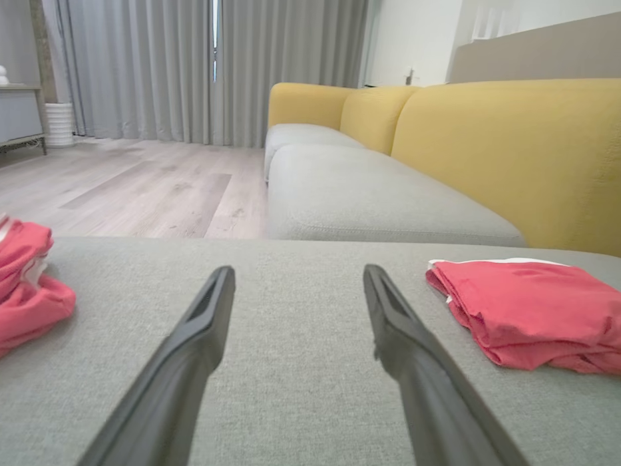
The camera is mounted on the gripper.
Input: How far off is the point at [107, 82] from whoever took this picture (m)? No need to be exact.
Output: ~3.3 metres.
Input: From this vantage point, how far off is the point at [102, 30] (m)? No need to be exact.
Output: ~3.1 metres.
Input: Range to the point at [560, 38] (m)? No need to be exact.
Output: ~1.1 metres.
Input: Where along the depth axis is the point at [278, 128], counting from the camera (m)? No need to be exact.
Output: ~2.5 metres.
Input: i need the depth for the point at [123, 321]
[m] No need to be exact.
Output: ~0.3 metres.
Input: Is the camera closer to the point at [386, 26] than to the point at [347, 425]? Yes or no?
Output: No.
